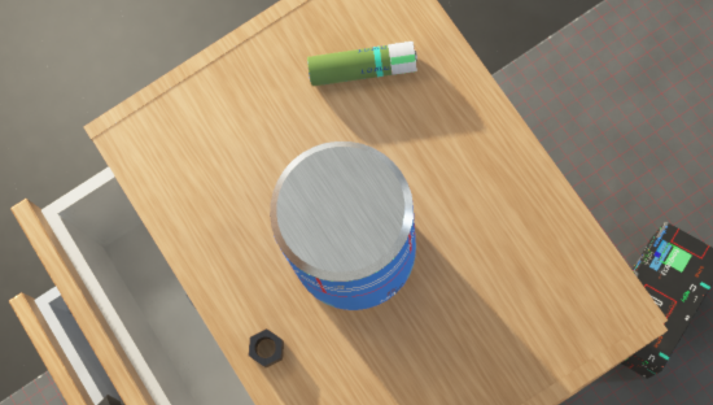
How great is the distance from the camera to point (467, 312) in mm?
718

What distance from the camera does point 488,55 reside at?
2028 millimetres

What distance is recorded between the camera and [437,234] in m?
0.730

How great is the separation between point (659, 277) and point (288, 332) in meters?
0.509

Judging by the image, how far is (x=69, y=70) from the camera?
2.069 meters

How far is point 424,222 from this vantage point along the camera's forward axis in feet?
2.401

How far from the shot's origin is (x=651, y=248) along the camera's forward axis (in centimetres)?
112.8

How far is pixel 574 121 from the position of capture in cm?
124.0

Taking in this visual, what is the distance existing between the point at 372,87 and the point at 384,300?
0.440ft

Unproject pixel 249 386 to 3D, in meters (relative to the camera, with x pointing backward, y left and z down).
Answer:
(-0.716, 0.063, 0.109)

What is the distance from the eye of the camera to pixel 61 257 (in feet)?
2.475

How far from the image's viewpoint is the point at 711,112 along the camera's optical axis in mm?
1234

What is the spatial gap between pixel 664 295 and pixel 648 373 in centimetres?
8.0

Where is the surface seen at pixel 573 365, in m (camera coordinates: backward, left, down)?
(-0.707, -0.125, 0.094)

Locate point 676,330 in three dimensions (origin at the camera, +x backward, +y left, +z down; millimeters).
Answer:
(-1110, -286, 115)
